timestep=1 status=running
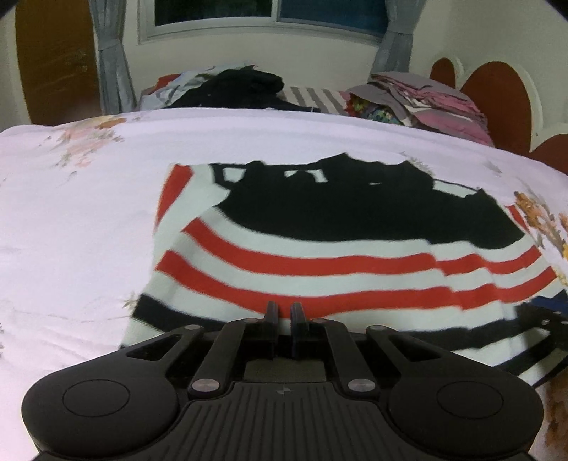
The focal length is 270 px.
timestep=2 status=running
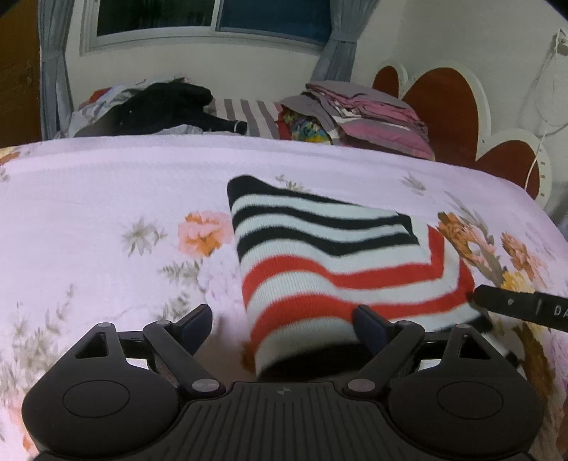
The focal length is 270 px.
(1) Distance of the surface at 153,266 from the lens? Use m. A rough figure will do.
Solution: 0.2
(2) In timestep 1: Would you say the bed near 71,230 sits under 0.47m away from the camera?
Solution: yes
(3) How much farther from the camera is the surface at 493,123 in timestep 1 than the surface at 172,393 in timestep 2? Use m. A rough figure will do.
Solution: 0.9
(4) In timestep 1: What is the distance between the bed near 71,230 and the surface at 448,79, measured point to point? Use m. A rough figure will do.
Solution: 2.0
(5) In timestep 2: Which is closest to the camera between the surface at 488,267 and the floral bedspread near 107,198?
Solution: floral bedspread near 107,198
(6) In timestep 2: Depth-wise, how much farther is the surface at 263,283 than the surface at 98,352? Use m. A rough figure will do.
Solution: 0.1
